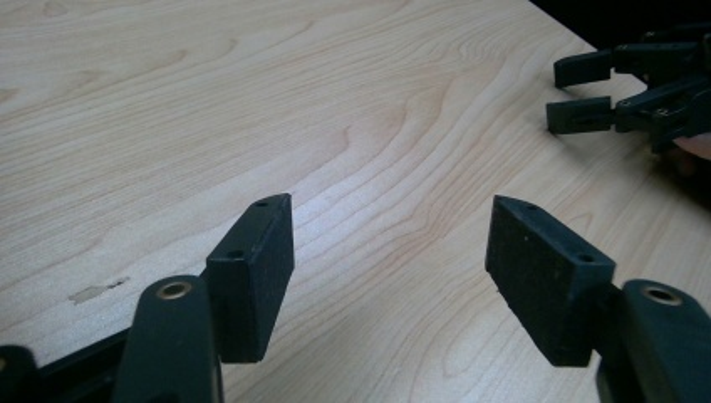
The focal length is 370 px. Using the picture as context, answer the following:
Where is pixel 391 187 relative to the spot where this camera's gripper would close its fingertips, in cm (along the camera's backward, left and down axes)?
(-8.7, -1.0, -1.5)

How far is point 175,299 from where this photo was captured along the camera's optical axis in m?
0.06

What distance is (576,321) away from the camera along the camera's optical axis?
0.07 m

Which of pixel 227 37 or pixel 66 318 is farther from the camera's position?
pixel 227 37

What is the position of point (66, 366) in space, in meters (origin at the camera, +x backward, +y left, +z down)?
(-0.060, 0.048, 0.027)

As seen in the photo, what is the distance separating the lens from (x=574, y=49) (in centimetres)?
36.8

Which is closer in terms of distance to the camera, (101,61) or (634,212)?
(101,61)

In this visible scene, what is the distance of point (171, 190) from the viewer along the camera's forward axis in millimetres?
165

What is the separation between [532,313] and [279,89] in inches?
7.35

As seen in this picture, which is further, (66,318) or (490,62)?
(490,62)

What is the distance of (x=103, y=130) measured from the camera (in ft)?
0.56

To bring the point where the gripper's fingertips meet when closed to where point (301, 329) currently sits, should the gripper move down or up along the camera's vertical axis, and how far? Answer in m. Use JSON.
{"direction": "down", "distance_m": 0.044}

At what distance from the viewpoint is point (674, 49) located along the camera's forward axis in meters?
0.25

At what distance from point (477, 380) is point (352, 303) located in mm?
62

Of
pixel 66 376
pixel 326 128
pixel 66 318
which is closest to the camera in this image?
pixel 66 376

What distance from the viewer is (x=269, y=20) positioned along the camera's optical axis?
25.5 cm

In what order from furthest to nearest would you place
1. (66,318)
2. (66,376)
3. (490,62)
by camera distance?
(490,62)
(66,318)
(66,376)

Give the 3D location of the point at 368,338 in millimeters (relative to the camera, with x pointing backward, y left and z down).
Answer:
(-152, -5, 57)

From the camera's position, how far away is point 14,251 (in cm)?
13.5

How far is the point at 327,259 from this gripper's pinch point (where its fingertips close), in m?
0.06

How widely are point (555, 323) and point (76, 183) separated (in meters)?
0.18

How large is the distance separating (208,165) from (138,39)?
0.10 m

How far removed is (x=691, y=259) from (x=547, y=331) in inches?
9.59

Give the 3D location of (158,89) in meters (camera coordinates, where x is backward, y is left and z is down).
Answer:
(-0.195, 0.106, -0.060)

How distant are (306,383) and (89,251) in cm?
9.9

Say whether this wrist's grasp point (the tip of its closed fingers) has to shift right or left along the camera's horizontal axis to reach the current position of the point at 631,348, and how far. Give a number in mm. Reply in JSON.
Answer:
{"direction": "right", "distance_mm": 34}

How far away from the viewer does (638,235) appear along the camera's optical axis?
0.774ft
